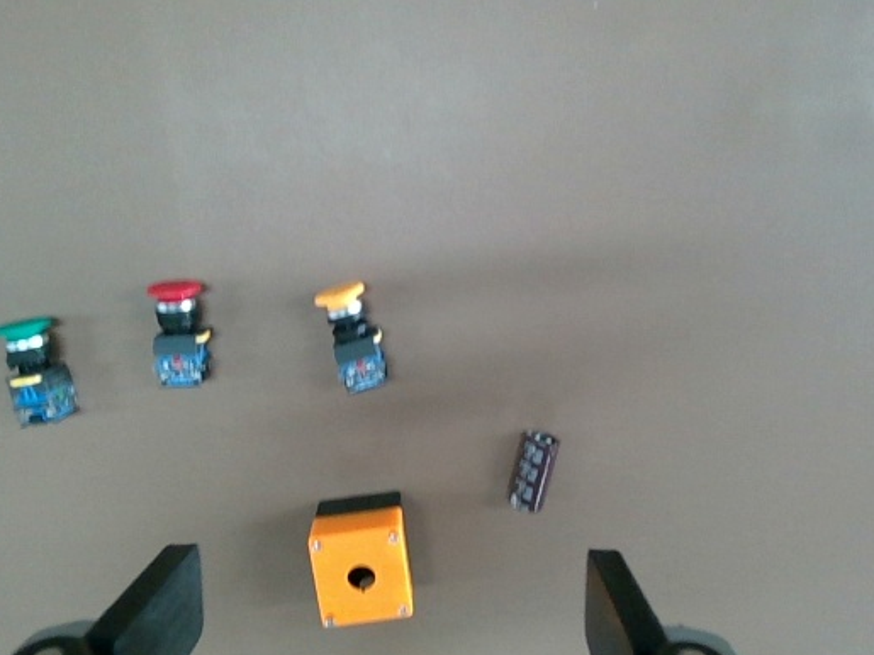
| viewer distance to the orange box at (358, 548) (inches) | 20 |
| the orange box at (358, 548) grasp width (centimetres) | 7 |
